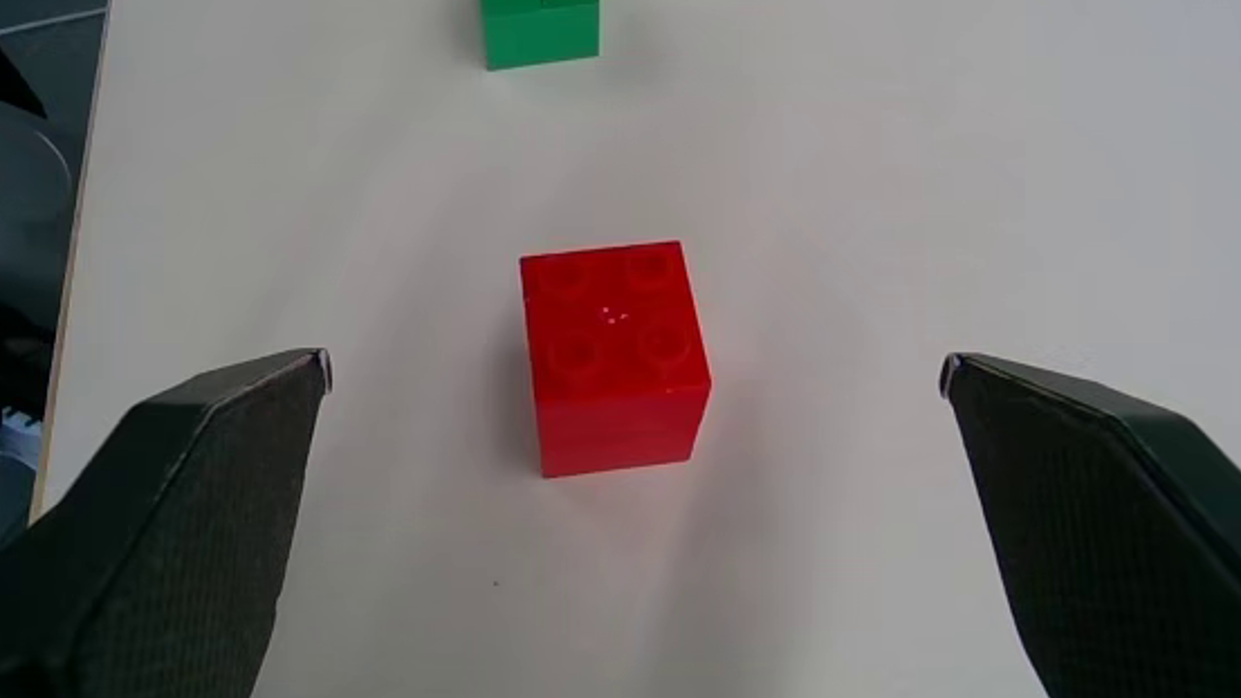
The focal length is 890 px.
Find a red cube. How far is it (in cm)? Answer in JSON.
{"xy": [611, 324], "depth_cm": 15.6}
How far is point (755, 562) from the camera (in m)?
0.173
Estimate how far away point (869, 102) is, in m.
0.237
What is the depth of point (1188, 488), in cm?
6.6
